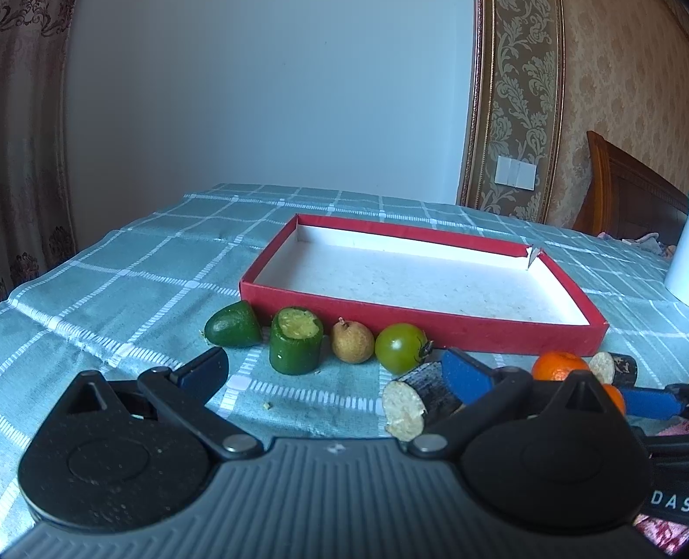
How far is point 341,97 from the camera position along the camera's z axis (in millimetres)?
792

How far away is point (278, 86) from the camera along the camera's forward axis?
75.4 cm

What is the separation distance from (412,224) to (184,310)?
1.286 feet

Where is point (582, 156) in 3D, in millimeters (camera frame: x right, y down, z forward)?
(963, -487, 981)

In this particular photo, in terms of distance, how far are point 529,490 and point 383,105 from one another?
0.94 m

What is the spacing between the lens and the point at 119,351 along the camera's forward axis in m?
0.18

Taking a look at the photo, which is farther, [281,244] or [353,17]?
[353,17]

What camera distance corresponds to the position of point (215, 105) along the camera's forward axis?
74.5 cm

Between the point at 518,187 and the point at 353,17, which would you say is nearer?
the point at 353,17

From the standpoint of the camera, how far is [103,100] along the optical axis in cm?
64.2

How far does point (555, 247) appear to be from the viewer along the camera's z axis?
20.70 inches

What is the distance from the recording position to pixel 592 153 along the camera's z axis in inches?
36.72

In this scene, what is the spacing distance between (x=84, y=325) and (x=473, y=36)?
3.491ft

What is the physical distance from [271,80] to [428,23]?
0.49m

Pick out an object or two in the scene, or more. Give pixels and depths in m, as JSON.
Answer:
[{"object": "small brown fruit", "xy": [351, 343], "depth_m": 0.203}, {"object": "desk", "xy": [128, 274], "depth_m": 0.280}, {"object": "green cut cylinder", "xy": [296, 345], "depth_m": 0.188}, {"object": "green tomato", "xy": [401, 347], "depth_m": 0.192}]

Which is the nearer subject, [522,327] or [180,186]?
[522,327]

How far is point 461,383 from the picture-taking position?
0.12 meters

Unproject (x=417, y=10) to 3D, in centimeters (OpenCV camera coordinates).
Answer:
(21.8, -77.2, 68.0)
